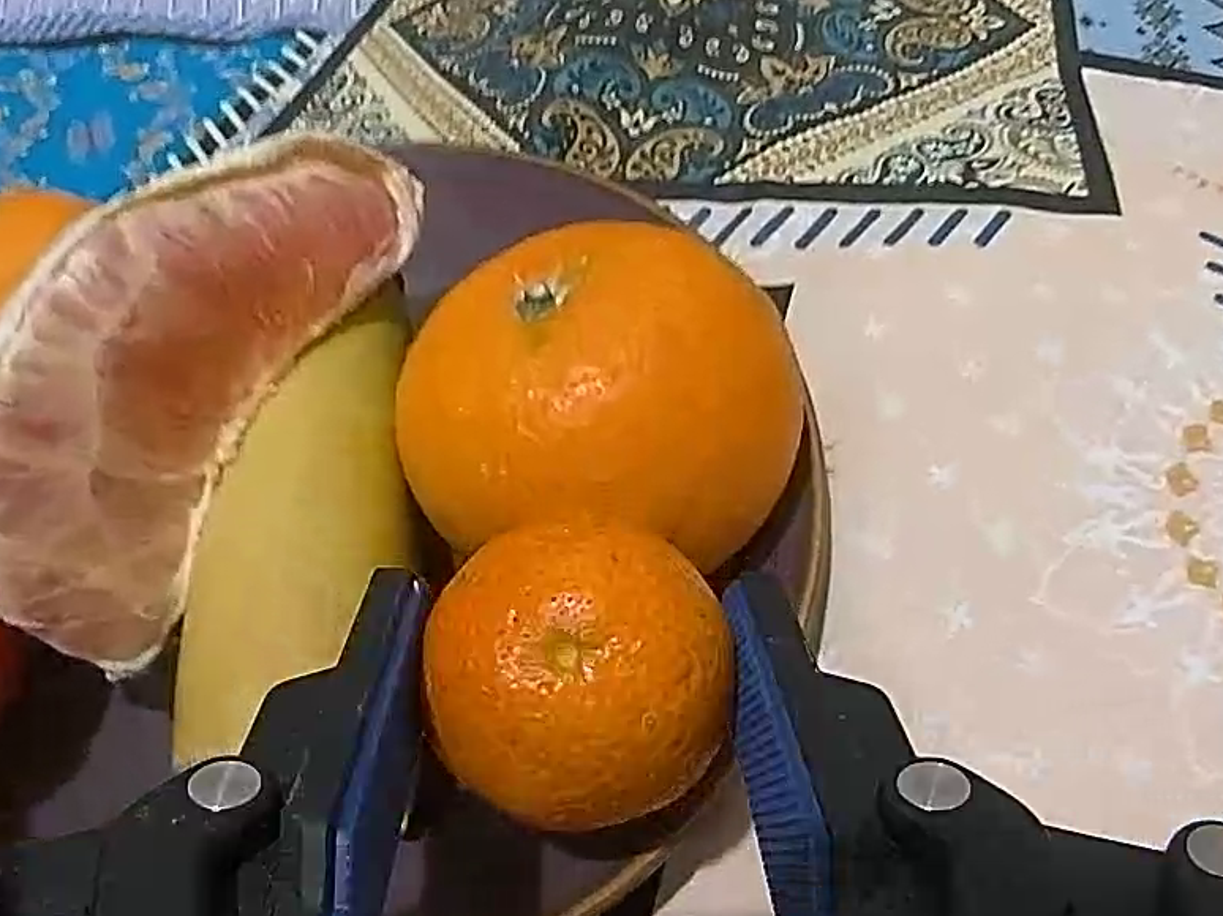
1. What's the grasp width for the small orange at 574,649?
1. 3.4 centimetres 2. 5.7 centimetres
1
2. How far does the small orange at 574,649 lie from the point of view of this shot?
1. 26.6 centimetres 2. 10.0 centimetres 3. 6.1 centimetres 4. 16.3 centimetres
2
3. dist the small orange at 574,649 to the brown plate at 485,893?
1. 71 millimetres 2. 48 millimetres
2
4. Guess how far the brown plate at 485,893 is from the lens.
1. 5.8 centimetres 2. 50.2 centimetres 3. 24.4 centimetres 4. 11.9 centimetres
4
